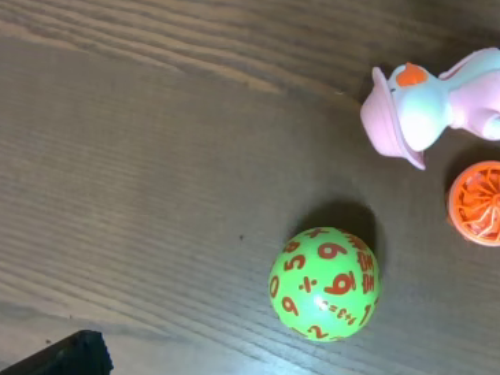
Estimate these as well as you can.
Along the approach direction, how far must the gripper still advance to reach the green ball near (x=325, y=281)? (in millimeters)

Roughly 121 millimeters.

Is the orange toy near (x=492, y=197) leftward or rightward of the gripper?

Right.

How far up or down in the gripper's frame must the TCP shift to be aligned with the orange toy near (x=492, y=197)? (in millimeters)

46 millimeters down.

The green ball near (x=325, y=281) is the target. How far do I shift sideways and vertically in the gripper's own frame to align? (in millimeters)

8 millimeters right, then 70 millimeters down.

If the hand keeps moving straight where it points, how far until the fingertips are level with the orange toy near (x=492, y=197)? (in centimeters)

Roughly 17.2 centimeters.

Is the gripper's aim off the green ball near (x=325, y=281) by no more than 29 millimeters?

No.

